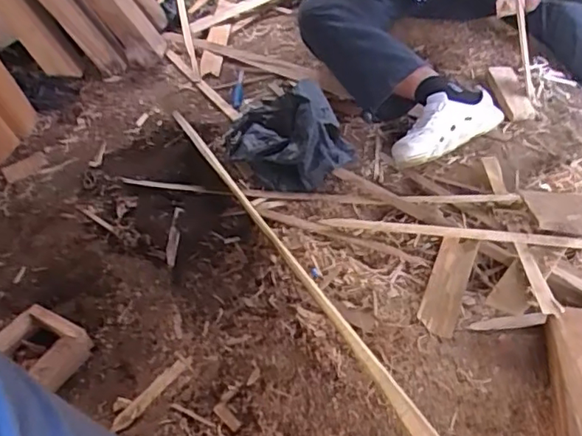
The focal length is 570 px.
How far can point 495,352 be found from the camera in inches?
32.61

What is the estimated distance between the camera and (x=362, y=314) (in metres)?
0.89

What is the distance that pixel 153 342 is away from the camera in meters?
0.91

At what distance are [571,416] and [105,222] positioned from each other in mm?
865

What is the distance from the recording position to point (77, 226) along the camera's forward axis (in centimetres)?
115.4

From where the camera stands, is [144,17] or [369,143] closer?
[369,143]

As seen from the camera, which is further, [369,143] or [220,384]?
[369,143]

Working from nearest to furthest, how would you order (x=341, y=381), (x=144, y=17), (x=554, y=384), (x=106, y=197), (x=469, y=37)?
1. (x=554, y=384)
2. (x=341, y=381)
3. (x=106, y=197)
4. (x=469, y=37)
5. (x=144, y=17)

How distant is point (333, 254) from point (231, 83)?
759 mm

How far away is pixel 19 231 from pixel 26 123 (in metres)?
0.42

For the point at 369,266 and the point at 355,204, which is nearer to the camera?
the point at 369,266

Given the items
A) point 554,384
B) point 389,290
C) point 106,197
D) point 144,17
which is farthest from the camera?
point 144,17

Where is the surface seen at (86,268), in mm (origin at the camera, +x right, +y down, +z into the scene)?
(-378, 94, 1073)

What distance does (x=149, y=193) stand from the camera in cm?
121.2

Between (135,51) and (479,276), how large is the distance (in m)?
1.28

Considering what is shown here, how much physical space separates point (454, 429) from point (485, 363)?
0.11m

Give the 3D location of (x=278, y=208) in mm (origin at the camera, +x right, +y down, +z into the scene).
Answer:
(-24, -18, 1105)

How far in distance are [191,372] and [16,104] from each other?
39.67 inches

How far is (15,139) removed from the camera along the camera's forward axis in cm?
142.9

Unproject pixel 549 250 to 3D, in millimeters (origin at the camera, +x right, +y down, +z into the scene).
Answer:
(416, 53, 913)

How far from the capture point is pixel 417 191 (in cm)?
112.7

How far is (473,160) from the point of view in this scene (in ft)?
3.86

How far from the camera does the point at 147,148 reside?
139.9 centimetres
